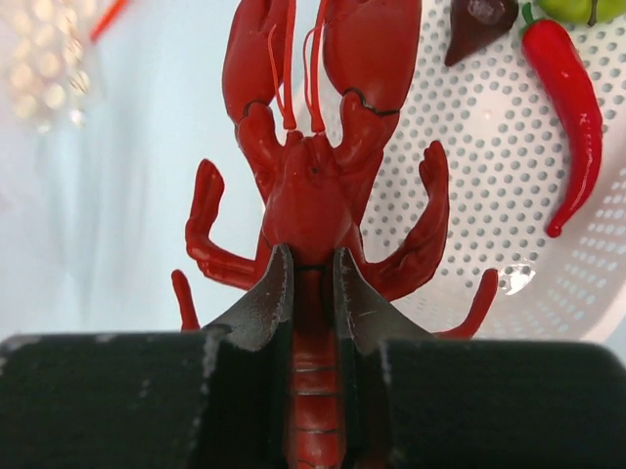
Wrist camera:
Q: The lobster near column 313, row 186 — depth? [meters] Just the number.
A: 0.139
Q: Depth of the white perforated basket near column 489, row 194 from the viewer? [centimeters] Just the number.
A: 32.2
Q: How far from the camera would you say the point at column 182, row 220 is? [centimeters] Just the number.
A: 43.0
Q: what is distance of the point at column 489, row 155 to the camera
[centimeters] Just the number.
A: 32.1
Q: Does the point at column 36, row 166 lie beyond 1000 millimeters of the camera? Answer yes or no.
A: No
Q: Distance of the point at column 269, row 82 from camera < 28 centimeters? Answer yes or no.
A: Yes
